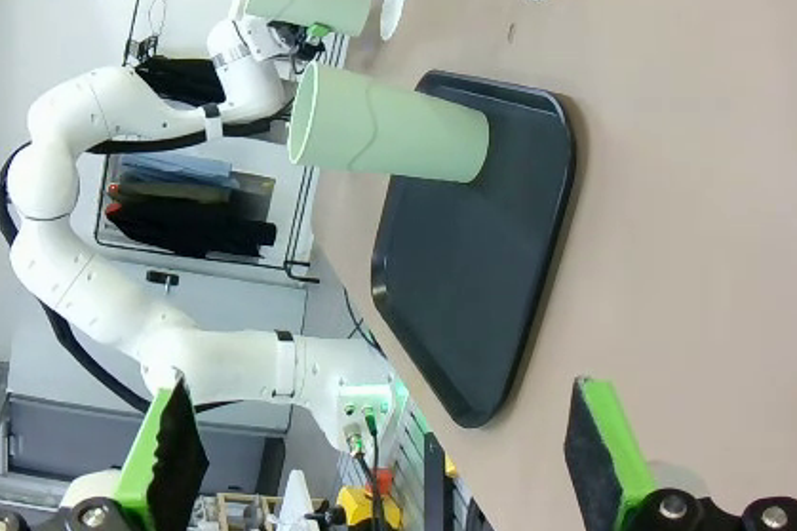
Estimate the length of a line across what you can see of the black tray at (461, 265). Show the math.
True span ≈ 26.3 cm
Edge pixels: (428, 381), (507, 85)
Span in the image = √((507 - 428)² + (381 - 85)²) = 306 px
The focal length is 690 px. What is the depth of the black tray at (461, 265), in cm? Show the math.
Depth = focal length · true span / span in the image = 690 · 26.3 / 306 = 59.3 cm
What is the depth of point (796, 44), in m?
0.28
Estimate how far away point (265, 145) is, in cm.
437.6
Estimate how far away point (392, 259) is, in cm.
75.3
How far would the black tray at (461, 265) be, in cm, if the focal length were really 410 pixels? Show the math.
Depth = focal length · true span / span in the image = 410 · 26.3 / 306 = 35.2 cm
